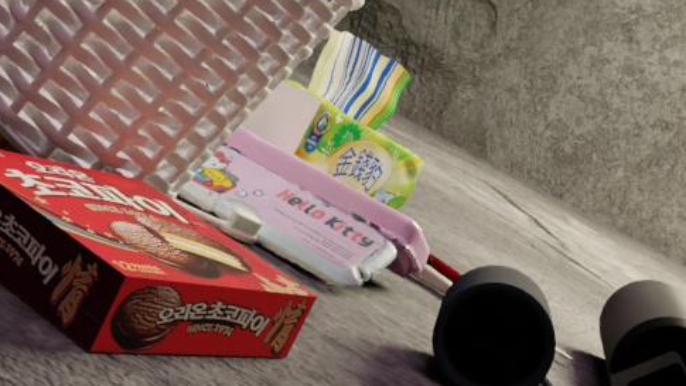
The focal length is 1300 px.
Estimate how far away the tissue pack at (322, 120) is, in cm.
116.8
